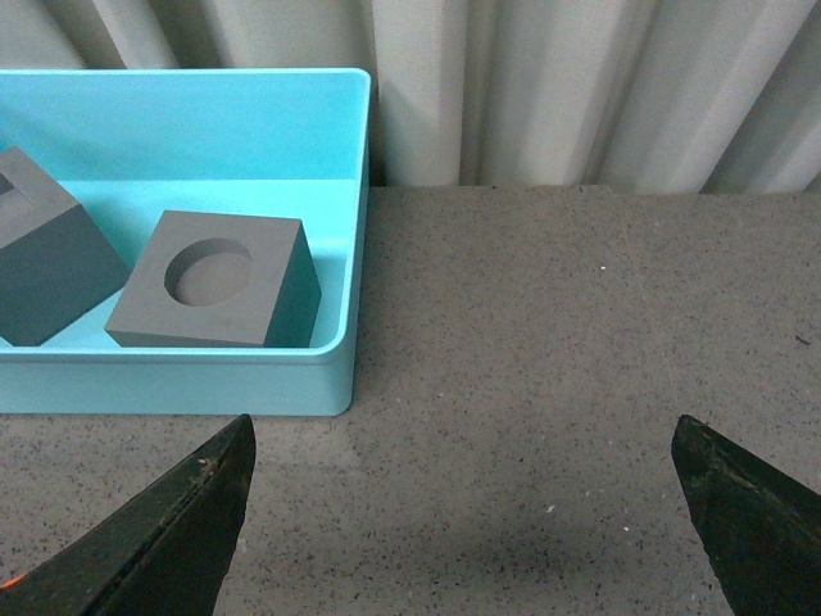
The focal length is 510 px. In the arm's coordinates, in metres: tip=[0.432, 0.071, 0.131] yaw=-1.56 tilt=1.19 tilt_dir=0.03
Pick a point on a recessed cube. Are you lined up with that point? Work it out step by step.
Recessed cube: at (218, 279)
Where the gripper would land if lowered straight down: (443, 607)
Offset right in the picture ≈ -0.129 m
Offset up in the picture ≈ 0.158 m
Picture right, in the arm's axes = (cos(yaw), sin(yaw)) = (cos(-1.56), sin(-1.56)) = (0.011, -1.000)
Picture up, in the arm's axes = (-sin(yaw), cos(yaw)) = (1.000, 0.011)
Move = offset right × picture right + offset up × picture up = -0.129 × (0.011, -1.000) + 0.158 × (1.000, 0.011) = (0.157, 0.131) m
New position = tip + move = (0.432, 0.071) + (0.157, 0.131) = (0.589, 0.202) m
Length of the move = √(0.157² + 0.131²) = 0.204 m
Lined up (within 0.02 m)? 0.204 ≥ 0.02, so no
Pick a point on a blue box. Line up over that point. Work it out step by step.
Blue box: at (144, 144)
Where the gripper would land if lowered straight down: (443, 607)
Offset right in the picture ≈ -0.239 m
Offset up in the picture ≈ 0.326 m
Picture right, in the arm's axes = (cos(yaw), sin(yaw)) = (cos(-1.56), sin(-1.56)) = (0.011, -1.000)
Picture up, in the arm's axes = (-sin(yaw), cos(yaw)) = (1.000, 0.011)
Move = offset right × picture right + offset up × picture up = -0.239 × (0.011, -1.000) + 0.326 × (1.000, 0.011) = (0.323, 0.243) m
New position = tip + move = (0.432, 0.071) + (0.323, 0.243) = (0.755, 0.314) m
Length of the move = √(0.323² + 0.243²) = 0.404 m
Lined up before moving (within 0.02 m)? 0.404 ≥ 0.02, so no
